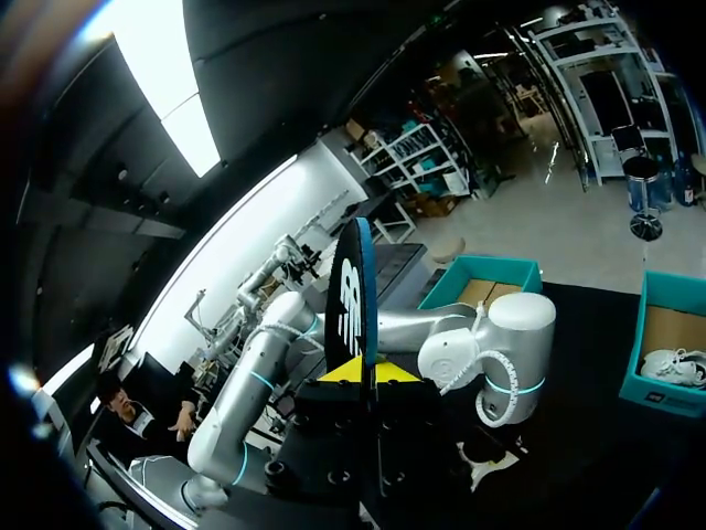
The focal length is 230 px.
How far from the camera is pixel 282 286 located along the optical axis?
4.328 m

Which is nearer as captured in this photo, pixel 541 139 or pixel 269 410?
pixel 269 410

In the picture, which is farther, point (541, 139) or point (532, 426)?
point (541, 139)

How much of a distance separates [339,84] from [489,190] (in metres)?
3.184

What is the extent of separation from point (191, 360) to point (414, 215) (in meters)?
5.739

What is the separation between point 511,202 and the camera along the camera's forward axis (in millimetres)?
2557

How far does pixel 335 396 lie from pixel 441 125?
359.3 cm

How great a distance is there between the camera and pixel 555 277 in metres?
1.438

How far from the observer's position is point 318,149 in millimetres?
4564

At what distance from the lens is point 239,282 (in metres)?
4.160

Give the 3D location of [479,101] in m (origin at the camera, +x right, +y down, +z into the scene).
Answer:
(2.506, -3.933, 3.828)

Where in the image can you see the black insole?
(350, 293)

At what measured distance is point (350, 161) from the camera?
4726 mm

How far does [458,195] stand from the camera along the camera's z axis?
11.395ft

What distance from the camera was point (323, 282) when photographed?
209.5 centimetres

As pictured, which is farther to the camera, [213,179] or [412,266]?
[213,179]

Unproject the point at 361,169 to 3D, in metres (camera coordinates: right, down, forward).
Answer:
(-0.205, -2.274, 4.810)

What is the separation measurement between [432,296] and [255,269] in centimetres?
424.3
